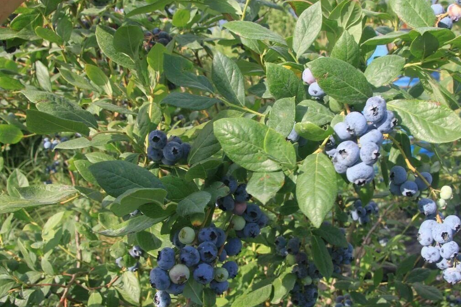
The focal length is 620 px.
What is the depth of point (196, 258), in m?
0.427
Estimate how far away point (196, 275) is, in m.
0.431
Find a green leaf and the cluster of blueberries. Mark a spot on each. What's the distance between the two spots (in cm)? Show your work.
Green leaf: at (429, 120), depth ≈ 42.6 cm
Cluster of blueberries: at (360, 140), depth ≈ 41.5 cm
Gap across the image ≈ 5.1 cm
Depth gap = 42.6 − 41.5 = 1.1 cm
Total distance = √(gap across the image² + depth gap²) = √(5.1² + 1.1²) = 5.2 cm
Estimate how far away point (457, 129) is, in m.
0.416
